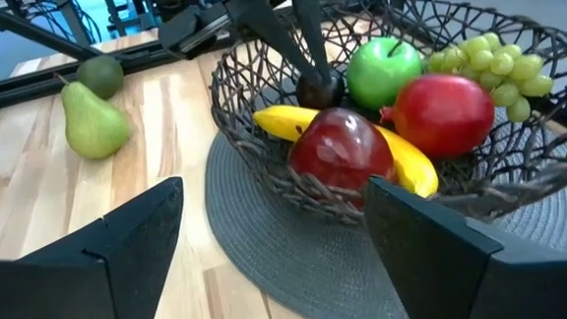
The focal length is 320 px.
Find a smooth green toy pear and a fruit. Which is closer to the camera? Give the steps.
Smooth green toy pear: pixel (97, 125), depth ~ 38.1 cm
Fruit: pixel (441, 115), depth ~ 26.8 cm
Depths: 26.8 < 38.1
Answer: fruit
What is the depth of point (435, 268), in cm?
7.2
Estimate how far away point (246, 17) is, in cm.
23.1
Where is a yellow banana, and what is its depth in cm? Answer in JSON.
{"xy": [283, 120], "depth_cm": 33.2}
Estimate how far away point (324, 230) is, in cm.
28.7
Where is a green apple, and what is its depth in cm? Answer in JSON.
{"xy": [382, 71], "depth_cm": 33.5}
